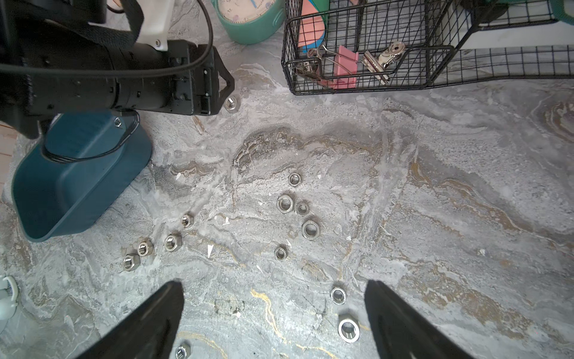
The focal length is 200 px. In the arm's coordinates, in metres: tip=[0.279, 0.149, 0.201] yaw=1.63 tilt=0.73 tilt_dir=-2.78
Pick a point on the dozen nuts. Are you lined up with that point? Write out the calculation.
Dozen nuts: at (310, 229)
Where the gripper would land if it went straight down: (312, 249)
Gap right in the picture ~ -0.003 m
Gap up in the picture ~ 0.025 m
Picture right, in the arm's axes = (cos(yaw), sin(yaw)) = (cos(1.63), sin(1.63)) = (-0.059, 0.998)
Picture up, in the arm's axes = (-sin(yaw), cos(yaw)) = (-0.998, -0.059)
Move = gap right * picture right + gap up * picture up = -0.003 * (-0.059, 0.998) + 0.025 * (-0.998, -0.059) = (-0.025, -0.004) m
Target = tip + move = (0.279, 0.149) + (-0.025, -0.004) = (0.254, 0.145) m
Length of the move = sqrt((-0.025)**2 + (-0.004)**2) = 0.025 m
Lined up (within 0.02 m)? 0.025 >= 0.02, so no
